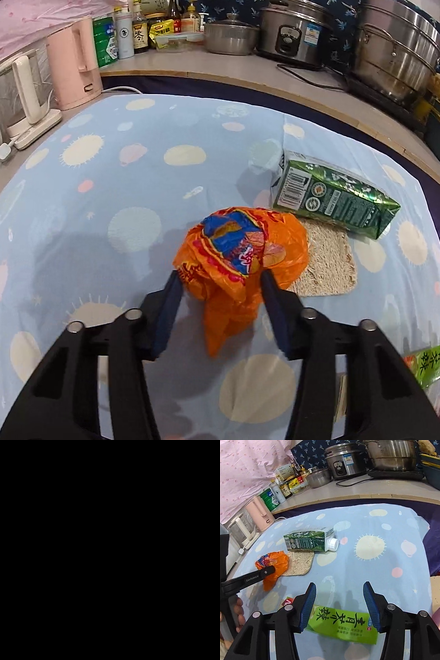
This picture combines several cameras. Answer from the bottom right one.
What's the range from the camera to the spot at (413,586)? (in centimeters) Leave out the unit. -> 13.9
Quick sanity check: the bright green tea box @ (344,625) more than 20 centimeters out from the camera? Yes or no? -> No
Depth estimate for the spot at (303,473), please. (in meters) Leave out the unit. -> 0.882
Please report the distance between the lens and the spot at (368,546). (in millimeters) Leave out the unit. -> 222
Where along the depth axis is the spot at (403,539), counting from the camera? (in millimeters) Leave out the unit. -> 206
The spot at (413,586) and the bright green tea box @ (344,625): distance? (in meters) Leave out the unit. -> 0.122
